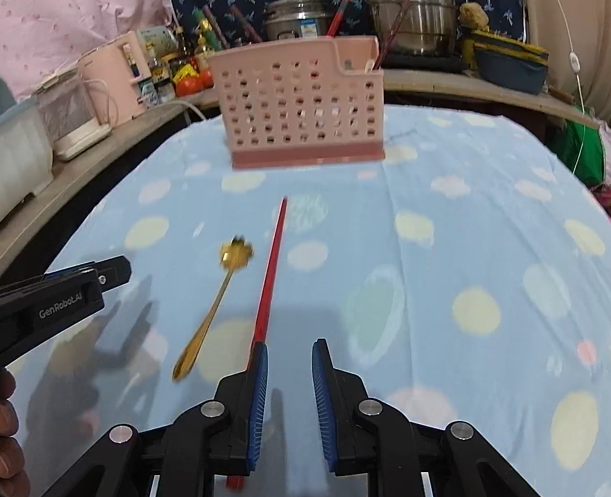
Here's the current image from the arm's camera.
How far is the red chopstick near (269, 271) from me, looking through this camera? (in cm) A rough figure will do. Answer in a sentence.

The red chopstick near (269, 271) sits 22 cm from the camera.

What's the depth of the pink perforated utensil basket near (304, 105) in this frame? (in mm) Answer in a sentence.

The depth of the pink perforated utensil basket near (304, 105) is 299 mm.

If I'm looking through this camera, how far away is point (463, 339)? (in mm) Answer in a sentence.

In this image, the depth of point (463, 339) is roughly 157 mm.

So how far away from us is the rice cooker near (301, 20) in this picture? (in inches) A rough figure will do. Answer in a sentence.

From the viewpoint of this photo, the rice cooker near (301, 20) is 29 in away.

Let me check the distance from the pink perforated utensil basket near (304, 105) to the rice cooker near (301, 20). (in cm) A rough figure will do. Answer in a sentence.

A straight line from the pink perforated utensil basket near (304, 105) to the rice cooker near (301, 20) would be 72 cm long.

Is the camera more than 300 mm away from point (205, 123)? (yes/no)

Yes

